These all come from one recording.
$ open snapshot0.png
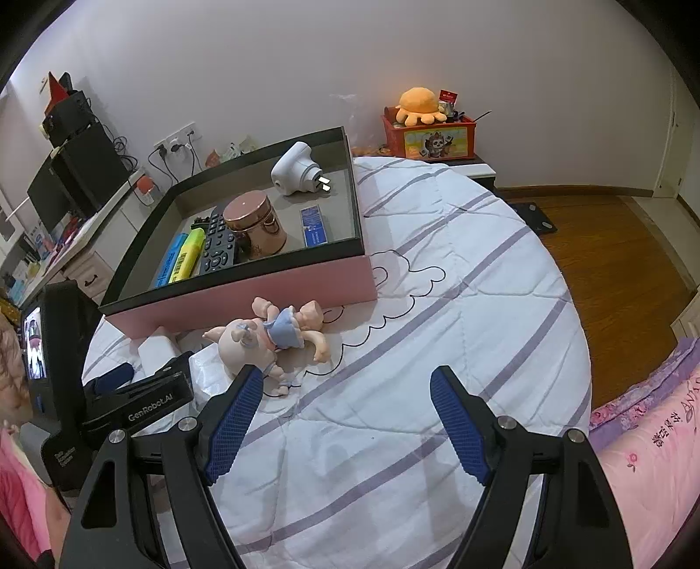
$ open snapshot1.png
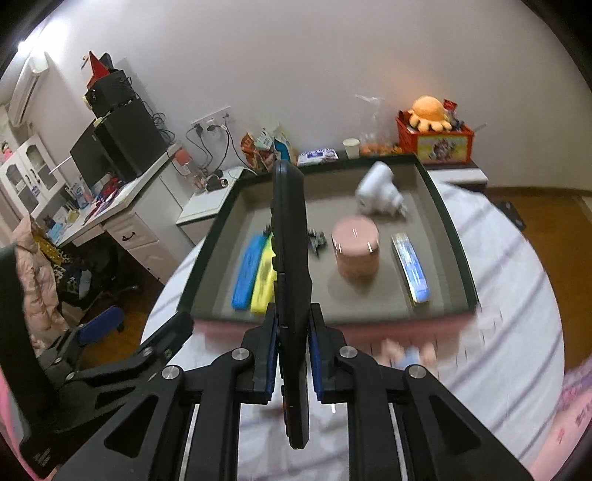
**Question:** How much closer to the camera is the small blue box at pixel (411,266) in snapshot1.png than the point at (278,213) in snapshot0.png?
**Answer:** 8.7 centimeters.

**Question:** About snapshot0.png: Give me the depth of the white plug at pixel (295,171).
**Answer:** 27.9 centimeters.

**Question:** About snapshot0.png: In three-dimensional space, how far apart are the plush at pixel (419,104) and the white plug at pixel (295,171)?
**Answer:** 78.7 centimeters.

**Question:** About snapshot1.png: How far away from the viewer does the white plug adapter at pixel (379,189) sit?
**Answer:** 25.7 centimeters.

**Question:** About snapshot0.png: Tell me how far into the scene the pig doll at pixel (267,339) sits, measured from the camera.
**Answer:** 16.9 centimeters.

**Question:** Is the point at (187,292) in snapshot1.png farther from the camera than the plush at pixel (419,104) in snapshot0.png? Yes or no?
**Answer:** No.

